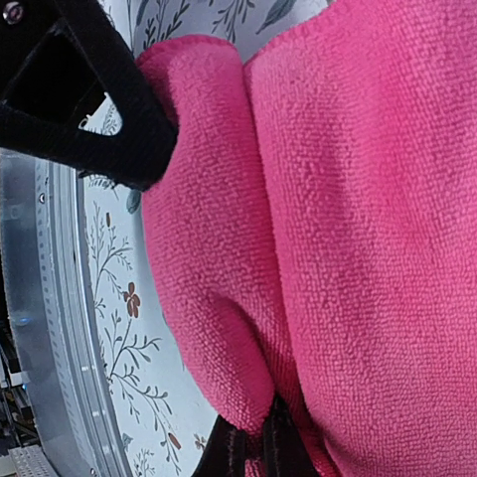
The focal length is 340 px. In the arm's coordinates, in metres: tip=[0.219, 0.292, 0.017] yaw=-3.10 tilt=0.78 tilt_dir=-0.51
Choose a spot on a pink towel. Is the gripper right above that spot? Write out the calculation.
Pink towel: at (356, 213)
Spot straight below the gripper: (255, 409)
Offset right in the image ≈ 0.029 m
Offset up in the image ≈ 0.058 m
Image right, in the arm's axes = (cos(yaw), sin(yaw)) = (cos(-3.10), sin(-3.10)) = (-0.999, -0.042)
Image up, in the arm's axes = (-sin(yaw), cos(yaw)) = (0.042, -0.999)
Move = offset right · image right + offset up · image up = 0.029 · (-0.999, -0.042) + 0.058 · (0.042, -0.999) = (-0.027, -0.059) m
Target = tip + move = (0.219, 0.292) + (-0.027, -0.059) = (0.192, 0.233) m
Length of the move = √((-0.027)² + (-0.059)²) = 0.065 m
Lined up (within 0.02 m)? 0.065 ≥ 0.02, so no
